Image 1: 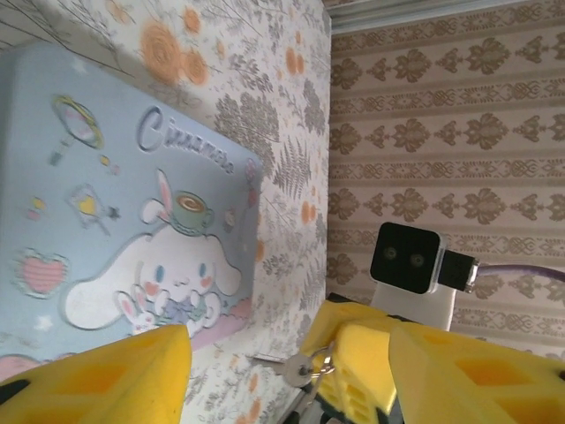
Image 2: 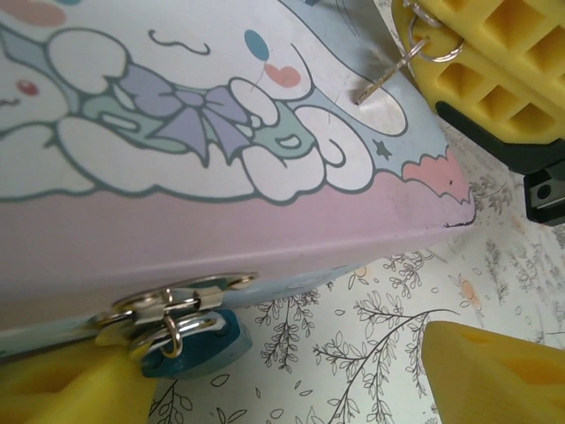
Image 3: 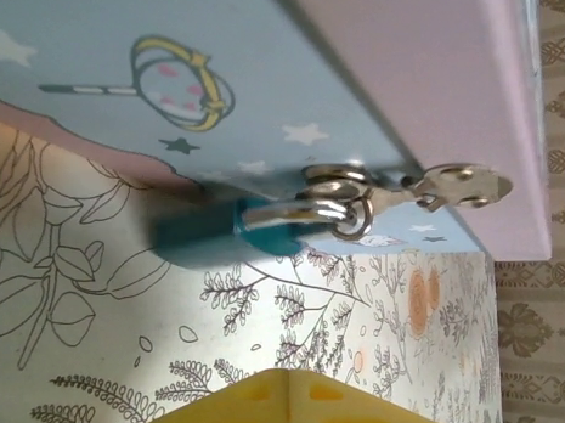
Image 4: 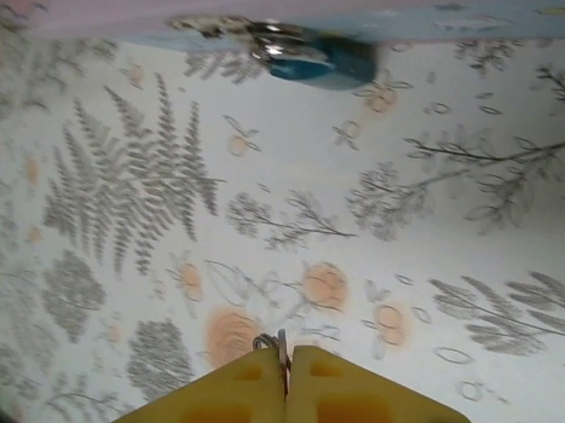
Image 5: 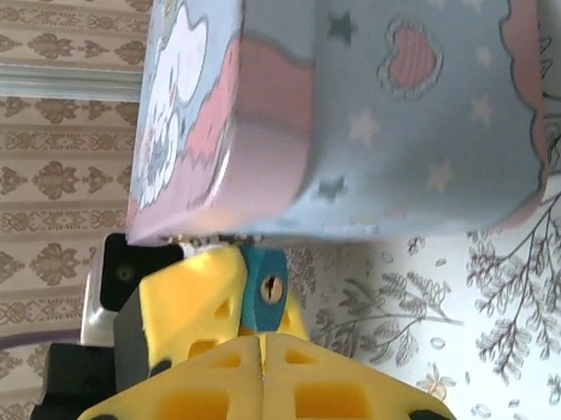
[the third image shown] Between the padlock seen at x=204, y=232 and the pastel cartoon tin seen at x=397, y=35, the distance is 5.8 centimeters.
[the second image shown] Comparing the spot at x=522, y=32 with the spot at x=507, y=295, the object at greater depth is the spot at x=507, y=295.
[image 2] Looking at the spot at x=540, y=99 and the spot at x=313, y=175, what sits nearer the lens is the spot at x=313, y=175.
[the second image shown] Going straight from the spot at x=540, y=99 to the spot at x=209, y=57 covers 8.7 centimeters.
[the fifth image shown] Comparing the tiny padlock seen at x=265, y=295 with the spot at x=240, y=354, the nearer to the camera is the spot at x=240, y=354.
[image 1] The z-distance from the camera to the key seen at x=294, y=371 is 15.6 centimeters.
